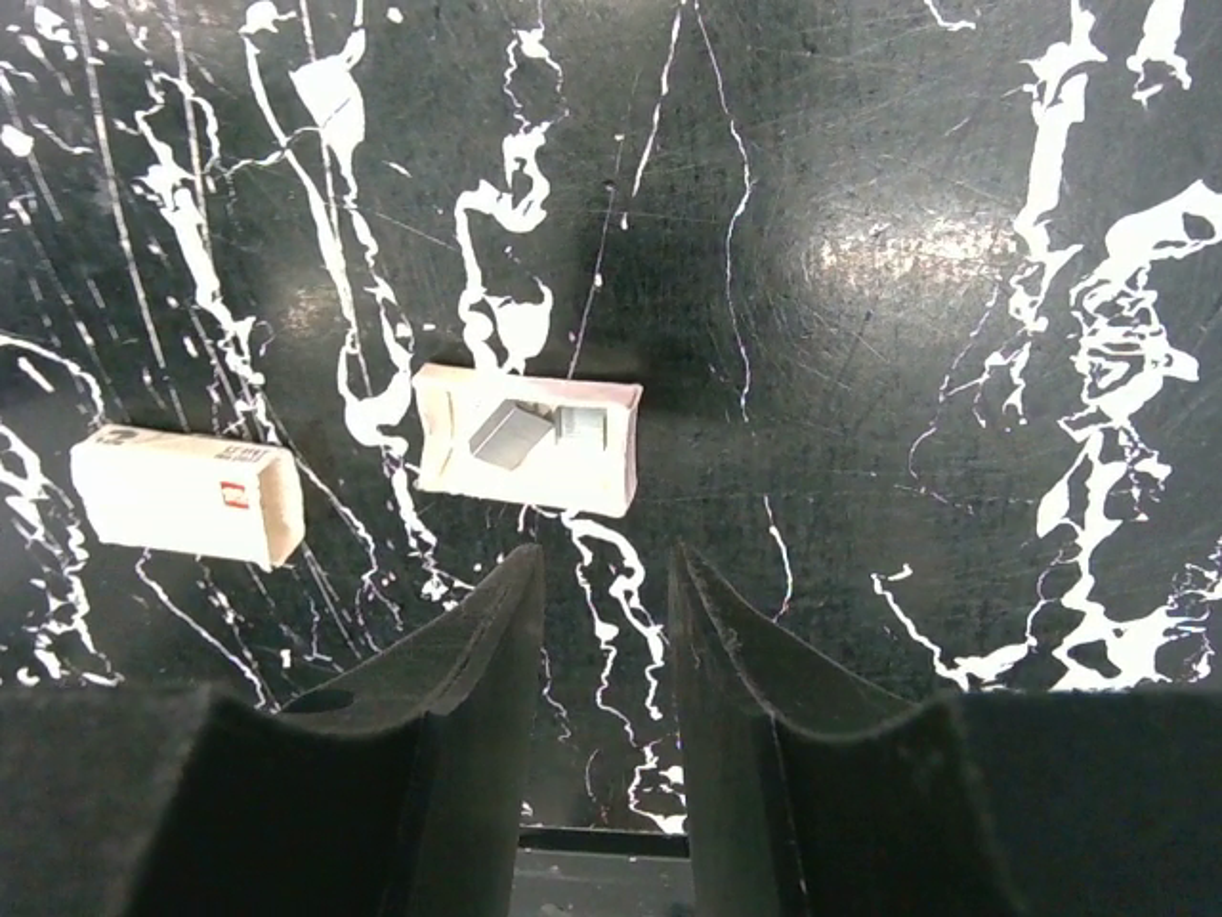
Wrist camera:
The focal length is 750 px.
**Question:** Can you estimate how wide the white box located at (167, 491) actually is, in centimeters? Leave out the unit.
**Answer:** 3.3

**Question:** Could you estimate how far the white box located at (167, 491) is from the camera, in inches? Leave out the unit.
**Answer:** 7.8

